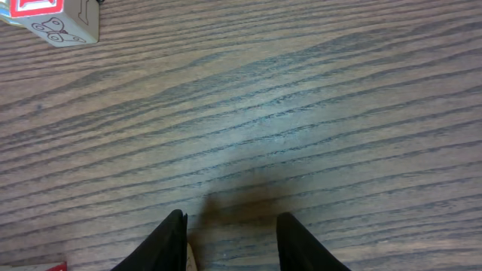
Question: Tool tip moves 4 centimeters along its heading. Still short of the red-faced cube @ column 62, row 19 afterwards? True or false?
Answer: true

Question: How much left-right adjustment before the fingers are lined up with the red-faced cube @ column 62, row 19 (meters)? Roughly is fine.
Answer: 0.10 left

